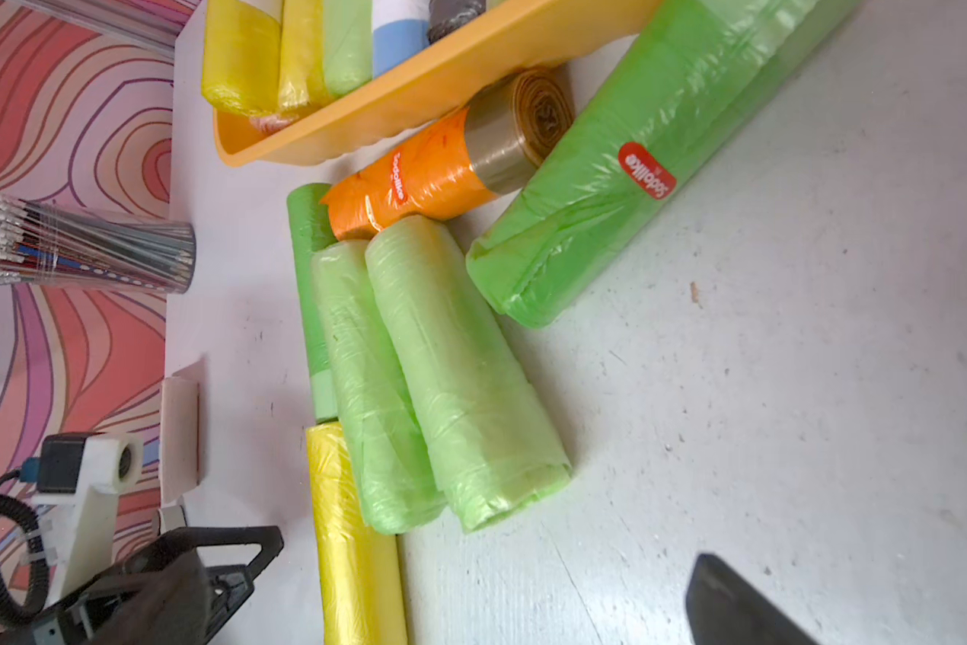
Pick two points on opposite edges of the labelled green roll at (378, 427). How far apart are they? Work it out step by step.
Actual span ≈ 14.5 cm
Edges: (325, 248), (409, 528)
Apparent span = sqrt((409 - 325)^2 + (528 - 248)^2) = 292 px
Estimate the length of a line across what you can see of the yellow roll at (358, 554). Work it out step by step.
Actual span ≈ 4.4 cm
Edges: (319, 558), (396, 551)
Apparent span = sqrt((396 - 319)^2 + (558 - 551)^2) = 77 px
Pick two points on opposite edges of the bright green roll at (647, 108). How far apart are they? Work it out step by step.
Actual span ≈ 4.2 cm
Edges: (609, 78), (709, 157)
Apparent span = sqrt((709 - 609)^2 + (157 - 78)^2) = 127 px
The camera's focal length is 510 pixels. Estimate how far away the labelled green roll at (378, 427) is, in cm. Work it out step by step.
Depth = focal length * actual span / apparent span = 510 * 14.5 / 292 = 25.3 cm
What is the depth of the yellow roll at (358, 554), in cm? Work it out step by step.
Depth = focal length * actual span / apparent span = 510 * 4.4 / 77 = 29.1 cm
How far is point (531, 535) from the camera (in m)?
0.242
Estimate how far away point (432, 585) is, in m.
0.290
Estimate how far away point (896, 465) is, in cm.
15.0
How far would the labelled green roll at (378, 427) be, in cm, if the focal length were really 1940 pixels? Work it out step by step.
Depth = focal length * actual span / apparent span = 1940 * 14.5 / 292 = 96.3 cm
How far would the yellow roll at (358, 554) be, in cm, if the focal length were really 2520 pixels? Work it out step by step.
Depth = focal length * actual span / apparent span = 2520 * 4.4 / 77 = 144.0 cm
